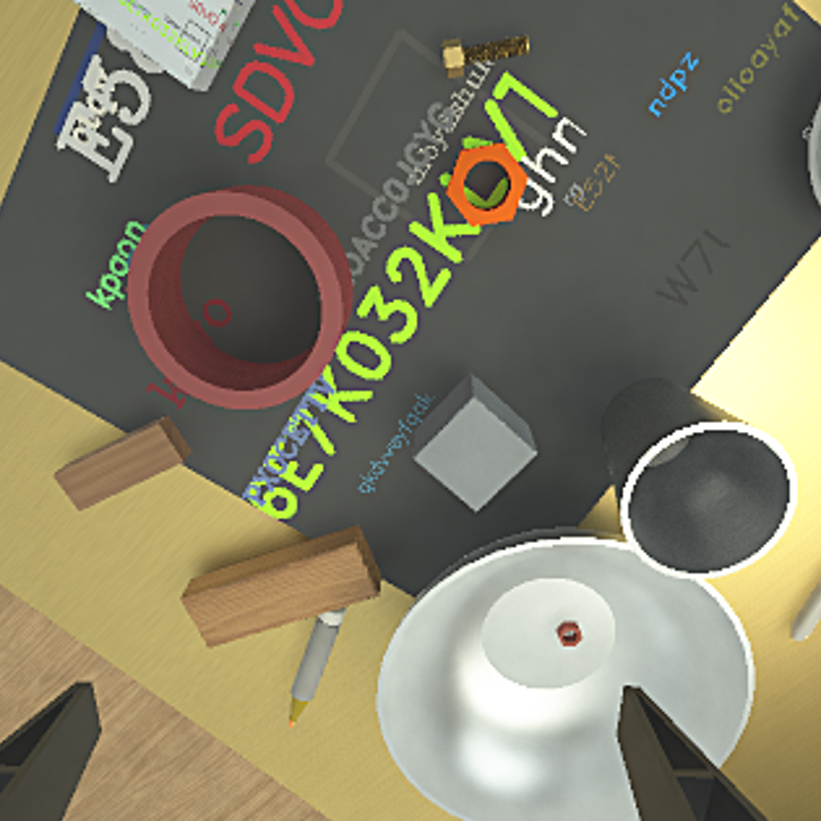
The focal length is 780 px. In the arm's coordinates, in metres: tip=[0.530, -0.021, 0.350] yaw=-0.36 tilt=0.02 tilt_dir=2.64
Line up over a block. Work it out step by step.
Block: pixel (473, 441)
Spot straight below the gripper: (405, 367)
Error right in the image: about 0.034 m
Error up in the image: about -0.024 m
Image right, in the arm's axes = (cos(yaw), sin(yaw)) = (cos(-0.36), sin(-0.36)) = (0.936, -0.352)
Image up, in the arm's axes = (-sin(yaw), cos(yaw)) = (0.352, 0.936)
Move = error right * image right + error up * image up = 0.034 * (0.936, -0.352) + (-0.024) * (0.352, 0.936) = (0.023, -0.034) m
New position = tip + move = (0.530, -0.021) + (0.023, -0.034) = (0.553, -0.055) m
Distance to move = sqrt(0.023^2 + (-0.034)^2) = 0.041 m
Lined up to begin with (within 0.02 m)? 0.041 >= 0.02, so no
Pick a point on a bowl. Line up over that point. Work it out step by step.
Bowl: pixel (551, 702)
Spot straight below the gripper: (405, 367)
Error right in the image: about 0.091 m
Error up in the image: about -0.207 m
Image right, in the arm's axes = (cos(yaw), sin(yaw)) = (cos(-0.36), sin(-0.36)) = (0.936, -0.352)
Image up, in the arm's axes = (-sin(yaw), cos(yaw)) = (0.352, 0.936)
Move = error right * image right + error up * image up = 0.091 * (0.936, -0.352) + (-0.207) * (0.352, 0.936) = (0.012, -0.226) m
New position = tip + move = (0.530, -0.021) + (0.012, -0.226) = (0.542, -0.247) m
Distance to move = sqrt(0.012^2 + (-0.226)^2) = 0.226 m
Lined up to begin with (within 0.02 m)? 0.226 >= 0.02, so no
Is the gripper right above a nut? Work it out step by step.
Nut: pixel (512, 191)
Spot straight below the gripper: (405, 367)
Error right in the image: about 0.048 m
Error up in the image: about 0.086 m
Image right, in the arm's axes = (cos(yaw), sin(yaw)) = (cos(-0.36), sin(-0.36)) = (0.936, -0.352)
Image up, in the arm's axes = (-sin(yaw), cos(yaw)) = (0.352, 0.936)
Move = error right * image right + error up * image up = 0.048 * (0.936, -0.352) + 0.086 * (0.352, 0.936) = (0.075, 0.064) m
New position = tip + move = (0.530, -0.021) + (0.075, 0.064) = (0.605, 0.043) m
Distance to move = sqrt(0.075^2 + 0.064^2) = 0.099 m
Lined up (within 0.02 m)? 0.099 >= 0.02, so no
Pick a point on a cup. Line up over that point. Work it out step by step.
Cup: pixel (694, 480)
Spot straight below the gripper: (405, 367)
Error right in the image: about 0.146 m
Error up in the image: about -0.047 m
Image right, in the arm's axes = (cos(yaw), sin(yaw)) = (cos(-0.36), sin(-0.36)) = (0.936, -0.352)
Image up, in the arm's axes = (-sin(yaw), cos(yaw)) = (0.352, 0.936)
Move = error right * image right + error up * image up = 0.146 * (0.936, -0.352) + (-0.047) * (0.352, 0.936) = (0.120, -0.095) m
New position = tip + move = (0.530, -0.021) + (0.120, -0.095) = (0.650, -0.116) m
Distance to move = sqrt(0.120^2 + (-0.095)^2) = 0.153 m
Lined up to begin with (within 0.02 m)? 0.153 >= 0.02, so no
